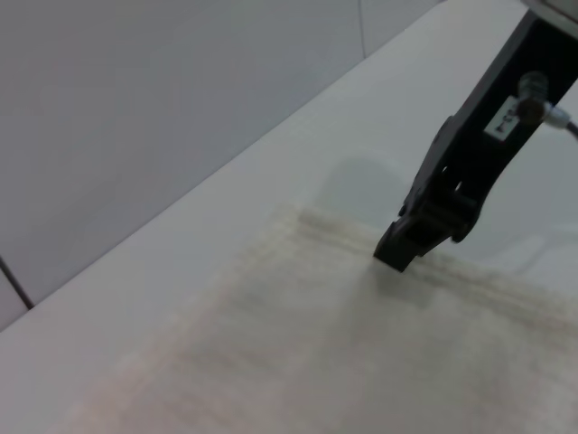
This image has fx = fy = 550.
If I'm looking through this camera, how far away is the surface at (405, 151), in meters? Return JSON.
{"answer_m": 0.431}

If I'm looking through this camera, how far away is the surface at (283, 342), in meters? Return JSON.
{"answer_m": 0.304}

If I'm looking through this camera, how far away is the surface at (376, 154), in meters? Return JSON.
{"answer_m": 0.435}

If I'm looking through this camera, how far away is the surface at (431, 270), in meters? Return JSON.
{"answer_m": 0.323}

If I'm looking through this camera, how far away is the surface at (186, 240), in meters? Return JSON.
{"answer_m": 0.398}

